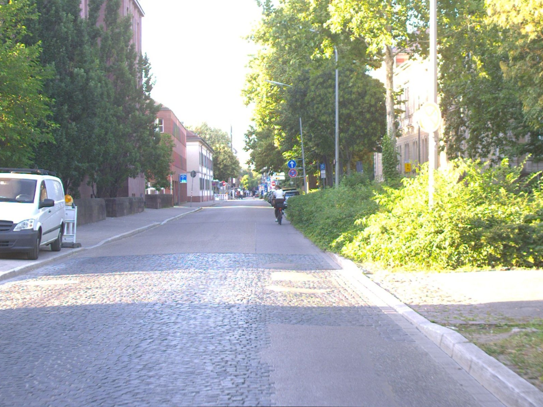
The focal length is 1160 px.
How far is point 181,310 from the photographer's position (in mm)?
13683

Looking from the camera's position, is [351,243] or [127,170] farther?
[127,170]

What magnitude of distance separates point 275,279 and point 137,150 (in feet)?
171

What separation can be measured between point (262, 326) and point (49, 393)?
420cm

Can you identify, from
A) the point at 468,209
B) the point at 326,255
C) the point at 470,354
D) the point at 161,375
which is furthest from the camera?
the point at 326,255

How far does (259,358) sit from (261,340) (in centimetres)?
104

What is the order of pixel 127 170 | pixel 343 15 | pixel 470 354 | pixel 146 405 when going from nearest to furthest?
pixel 146 405 → pixel 470 354 → pixel 343 15 → pixel 127 170

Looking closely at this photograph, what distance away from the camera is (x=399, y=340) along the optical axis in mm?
11113

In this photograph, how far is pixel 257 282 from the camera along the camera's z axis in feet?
59.1

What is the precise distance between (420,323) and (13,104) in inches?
715

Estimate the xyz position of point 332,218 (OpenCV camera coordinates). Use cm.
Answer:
(166, 41, 3163)

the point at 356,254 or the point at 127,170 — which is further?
the point at 127,170

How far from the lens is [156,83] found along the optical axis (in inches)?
2738

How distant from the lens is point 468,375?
30.4 feet

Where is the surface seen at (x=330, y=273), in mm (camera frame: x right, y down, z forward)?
(1030, 1221, 20390)

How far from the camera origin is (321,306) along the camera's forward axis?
14.5m

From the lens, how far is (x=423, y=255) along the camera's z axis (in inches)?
827

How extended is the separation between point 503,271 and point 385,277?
1905 millimetres

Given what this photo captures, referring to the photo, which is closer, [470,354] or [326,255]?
[470,354]

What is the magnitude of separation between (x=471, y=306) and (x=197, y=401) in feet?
22.3

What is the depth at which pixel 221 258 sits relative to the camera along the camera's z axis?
23.9m

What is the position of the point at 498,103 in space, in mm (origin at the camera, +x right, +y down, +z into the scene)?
(11639, -5083, 59866)

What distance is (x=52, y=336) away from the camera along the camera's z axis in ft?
37.4
